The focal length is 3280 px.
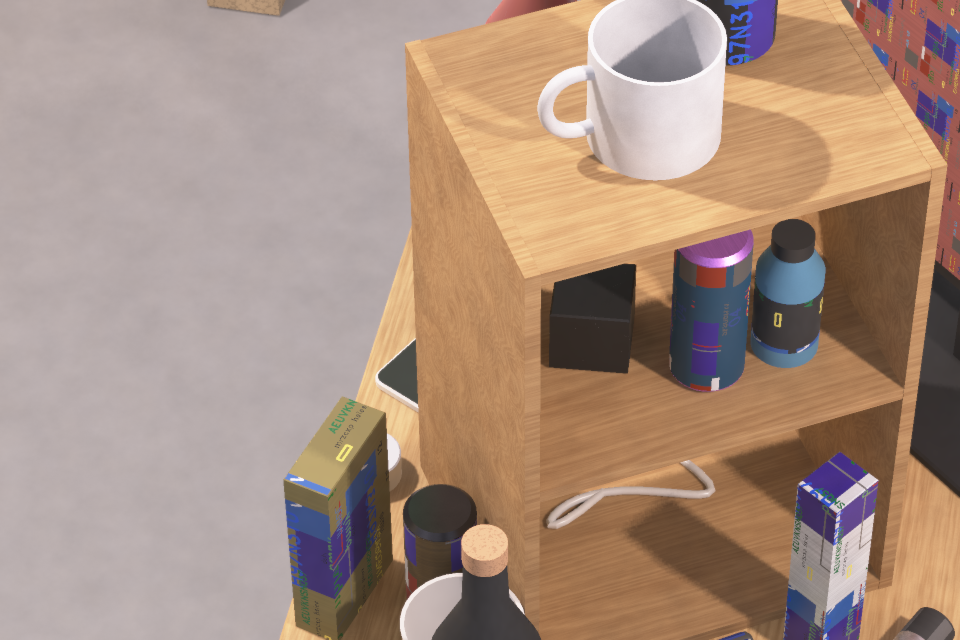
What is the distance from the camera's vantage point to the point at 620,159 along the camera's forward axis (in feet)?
6.981

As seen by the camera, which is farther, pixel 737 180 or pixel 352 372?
pixel 352 372

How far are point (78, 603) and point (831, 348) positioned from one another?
3.956 feet

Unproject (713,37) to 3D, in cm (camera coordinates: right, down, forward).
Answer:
(15.1, -18.3, 212.4)

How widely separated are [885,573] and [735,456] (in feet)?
0.526

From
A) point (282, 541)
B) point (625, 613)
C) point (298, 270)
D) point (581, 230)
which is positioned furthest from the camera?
point (298, 270)

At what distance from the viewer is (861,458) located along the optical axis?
2422 millimetres

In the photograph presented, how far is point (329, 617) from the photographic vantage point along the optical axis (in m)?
2.413

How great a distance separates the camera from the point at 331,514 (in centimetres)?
232.6

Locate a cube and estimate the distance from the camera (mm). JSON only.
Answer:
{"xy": [593, 320], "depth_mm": 2270}

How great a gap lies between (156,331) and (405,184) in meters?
0.347

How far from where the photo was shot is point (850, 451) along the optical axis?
244.1 cm

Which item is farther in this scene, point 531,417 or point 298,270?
point 298,270

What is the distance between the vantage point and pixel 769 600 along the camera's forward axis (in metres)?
2.442

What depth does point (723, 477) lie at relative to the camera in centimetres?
252.4

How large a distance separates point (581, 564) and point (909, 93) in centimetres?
43.1

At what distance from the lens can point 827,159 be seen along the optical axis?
214.4 cm

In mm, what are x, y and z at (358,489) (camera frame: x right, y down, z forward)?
(-87, 122, 2361)
